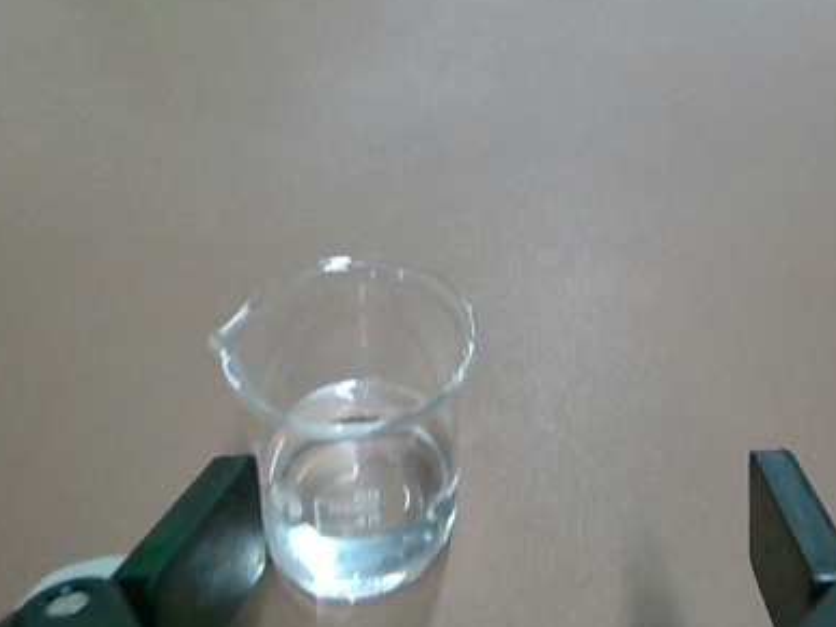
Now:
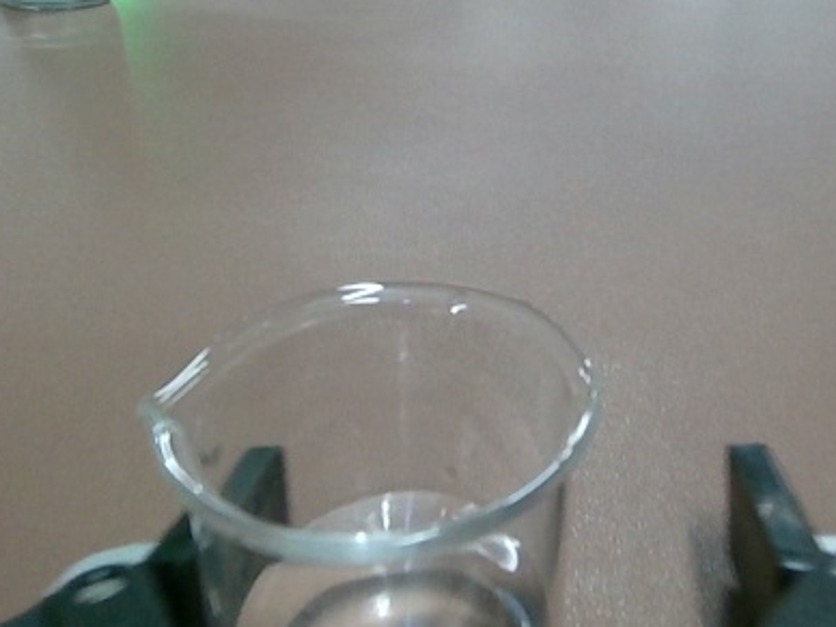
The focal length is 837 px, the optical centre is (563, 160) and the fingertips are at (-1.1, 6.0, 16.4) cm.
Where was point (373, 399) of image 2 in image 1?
[346, 320]
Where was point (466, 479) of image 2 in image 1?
[405, 374]
